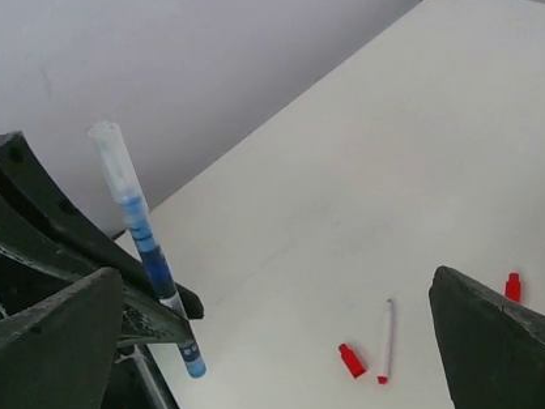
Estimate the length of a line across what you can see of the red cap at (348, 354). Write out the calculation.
Physical size ≈ 3.3 cm
Edges: (341, 344), (360, 373)
Size in the image = √((360 - 341)² + (373 - 344)²) = 35 px
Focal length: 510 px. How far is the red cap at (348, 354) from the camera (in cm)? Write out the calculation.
Depth = focal length × physical size / size in the image = 510 × 3.3 / 35 = 48.1 cm
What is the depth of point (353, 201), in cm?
61.3
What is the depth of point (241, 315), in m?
0.574
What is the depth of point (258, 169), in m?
0.719
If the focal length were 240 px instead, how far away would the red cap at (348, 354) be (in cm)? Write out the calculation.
Depth = focal length × physical size / size in the image = 240 × 3.3 / 35 = 22.6 cm
